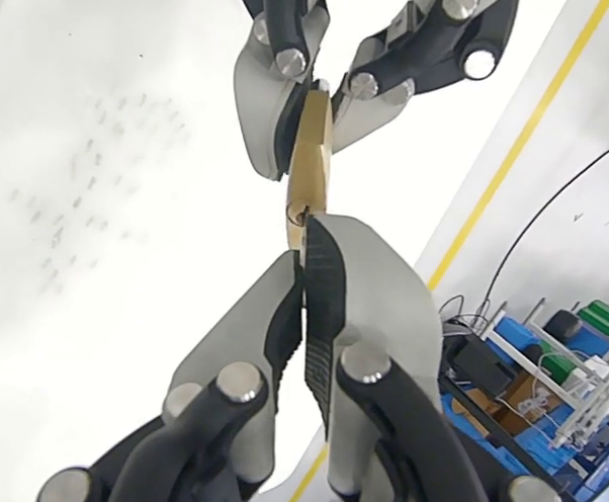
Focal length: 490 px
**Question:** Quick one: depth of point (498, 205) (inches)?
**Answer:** Approximately 91.2 inches.

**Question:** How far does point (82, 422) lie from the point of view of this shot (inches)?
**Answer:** Approximately 15.5 inches.

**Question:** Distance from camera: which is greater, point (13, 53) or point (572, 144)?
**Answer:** Point (572, 144).

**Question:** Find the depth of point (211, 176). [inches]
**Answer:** Approximately 12.7 inches.

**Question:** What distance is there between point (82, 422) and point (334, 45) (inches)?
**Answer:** Approximately 14.0 inches.

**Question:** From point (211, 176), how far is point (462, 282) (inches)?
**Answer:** Approximately 96.6 inches.

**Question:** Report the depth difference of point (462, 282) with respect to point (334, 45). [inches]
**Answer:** Approximately 89.2 inches.

